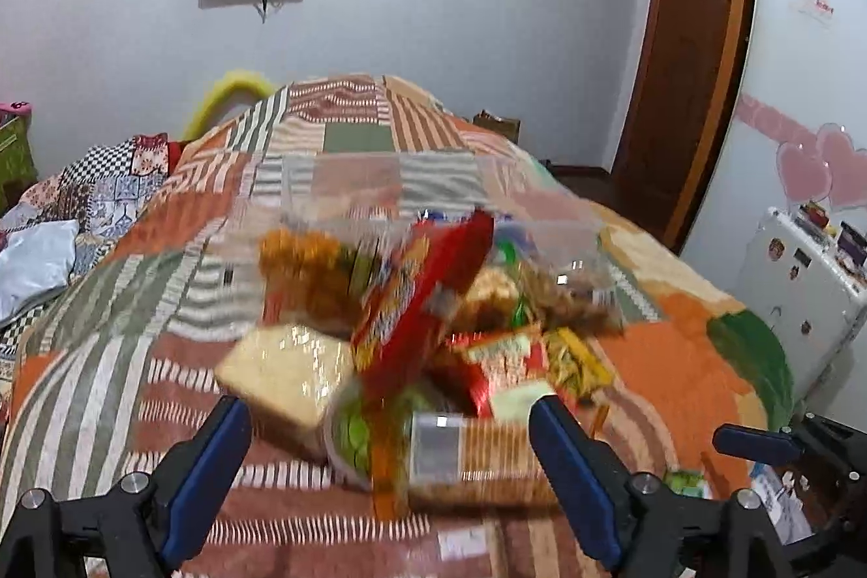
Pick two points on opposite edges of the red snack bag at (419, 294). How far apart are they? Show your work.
True size ≈ 8.0 cm
Edge pixels: (362, 386), (467, 218)
Size in the image = sqrt((467 - 362)^2 + (386 - 218)^2) = 198 px
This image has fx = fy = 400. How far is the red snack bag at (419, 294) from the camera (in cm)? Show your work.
Distance from the camera = focal length * true size / size in the image = 400 * 8.0 / 198 = 16.2 cm
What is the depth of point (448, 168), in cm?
54.8
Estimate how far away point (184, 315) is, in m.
0.285
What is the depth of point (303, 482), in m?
0.184
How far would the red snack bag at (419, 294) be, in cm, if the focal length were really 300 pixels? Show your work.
Distance from the camera = focal length * true size / size in the image = 300 * 8.0 / 198 = 12.1 cm
